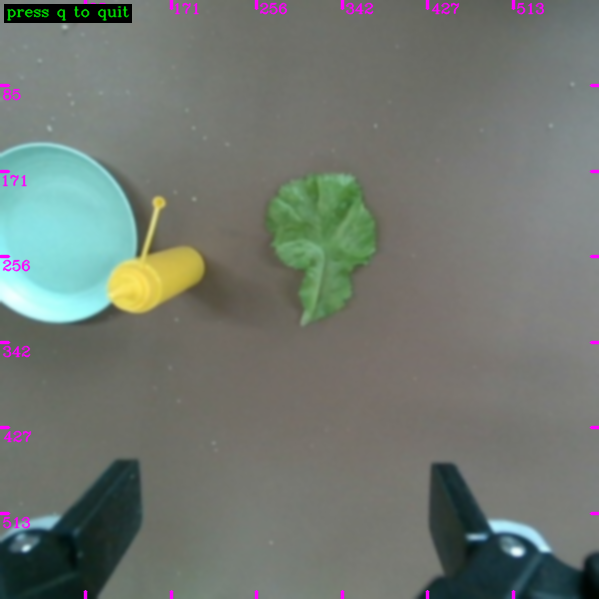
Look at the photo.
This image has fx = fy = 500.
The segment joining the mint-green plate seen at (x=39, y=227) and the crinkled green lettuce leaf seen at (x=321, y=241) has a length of 12.8 inches.
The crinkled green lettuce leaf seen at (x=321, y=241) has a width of 4.3 inches.
